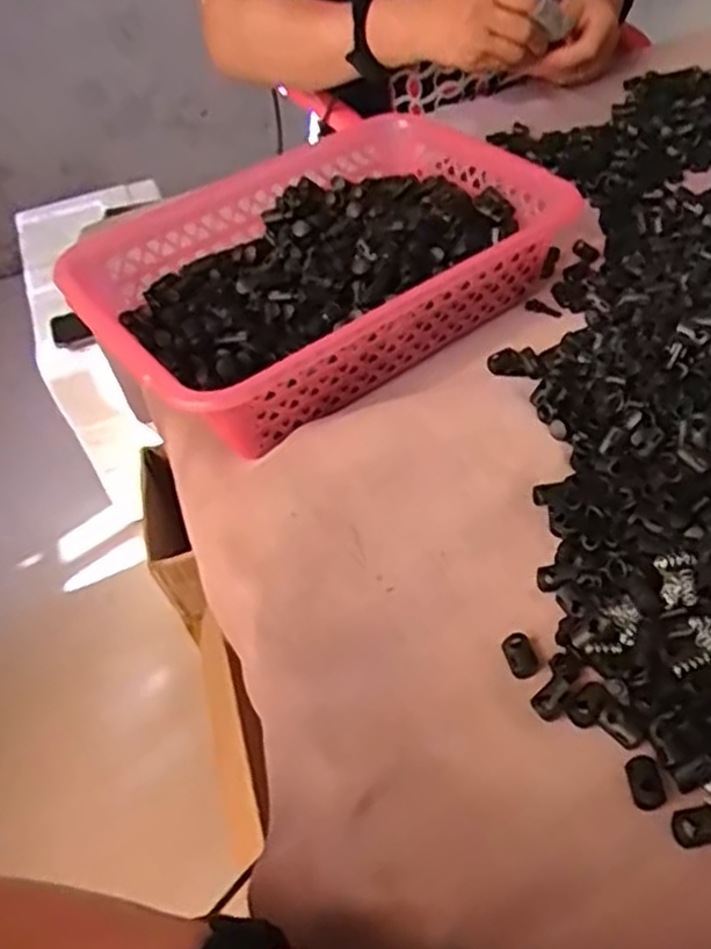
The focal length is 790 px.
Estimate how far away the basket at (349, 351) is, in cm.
53.3
